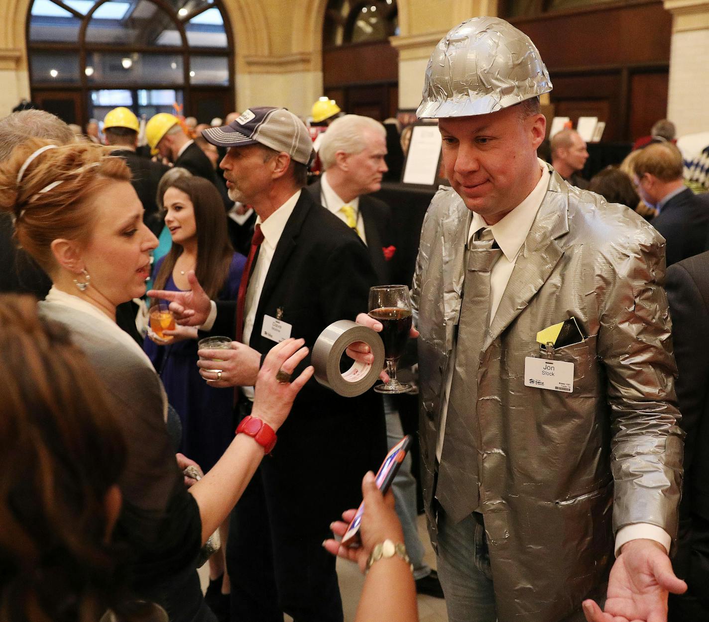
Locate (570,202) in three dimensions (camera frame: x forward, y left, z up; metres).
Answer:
(1.52, -0.45, 0.23)

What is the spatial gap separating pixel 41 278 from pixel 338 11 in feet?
41.8

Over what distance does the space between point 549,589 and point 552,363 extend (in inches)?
19.2

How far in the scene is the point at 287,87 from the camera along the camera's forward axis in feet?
46.8

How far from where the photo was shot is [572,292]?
1.43 m

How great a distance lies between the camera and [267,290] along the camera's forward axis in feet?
7.52

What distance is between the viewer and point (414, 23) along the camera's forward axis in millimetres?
10695

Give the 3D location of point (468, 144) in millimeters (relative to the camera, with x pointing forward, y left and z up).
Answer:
(1470, -231, 338)

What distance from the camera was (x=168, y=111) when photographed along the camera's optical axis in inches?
563

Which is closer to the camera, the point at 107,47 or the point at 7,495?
the point at 7,495

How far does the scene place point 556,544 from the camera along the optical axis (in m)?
1.49

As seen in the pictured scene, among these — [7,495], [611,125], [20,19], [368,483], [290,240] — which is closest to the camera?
[7,495]

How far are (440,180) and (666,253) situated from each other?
4.73 ft

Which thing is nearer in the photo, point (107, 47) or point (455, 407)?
point (455, 407)

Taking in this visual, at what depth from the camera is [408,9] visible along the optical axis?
35.1 feet

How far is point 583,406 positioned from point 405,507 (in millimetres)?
1876

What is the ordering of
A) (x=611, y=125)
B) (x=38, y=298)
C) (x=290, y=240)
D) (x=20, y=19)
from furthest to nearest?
(x=20, y=19)
(x=611, y=125)
(x=290, y=240)
(x=38, y=298)

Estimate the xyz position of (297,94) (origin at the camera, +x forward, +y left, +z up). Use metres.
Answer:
(14.12, 1.10, 4.22)

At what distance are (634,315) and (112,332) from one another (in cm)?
99

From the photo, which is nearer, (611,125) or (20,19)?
(611,125)

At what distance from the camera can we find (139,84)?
13914 millimetres

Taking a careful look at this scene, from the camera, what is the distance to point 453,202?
1.77 meters

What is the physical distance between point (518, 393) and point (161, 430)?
0.70m
